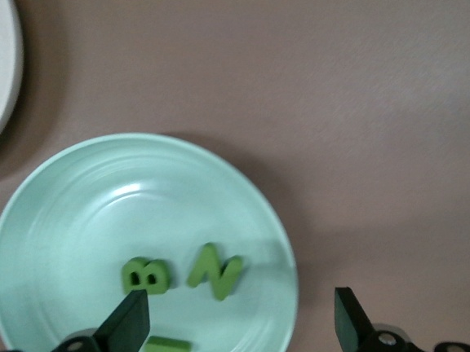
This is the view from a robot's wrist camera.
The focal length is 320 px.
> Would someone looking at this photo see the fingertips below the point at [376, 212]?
yes
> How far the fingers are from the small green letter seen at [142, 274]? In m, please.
0.086
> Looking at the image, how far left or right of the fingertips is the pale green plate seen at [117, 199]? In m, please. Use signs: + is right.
-0.089
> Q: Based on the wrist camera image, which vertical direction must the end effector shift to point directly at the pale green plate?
up
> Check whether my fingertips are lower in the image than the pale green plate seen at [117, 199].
yes
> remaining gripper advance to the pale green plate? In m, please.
0.058
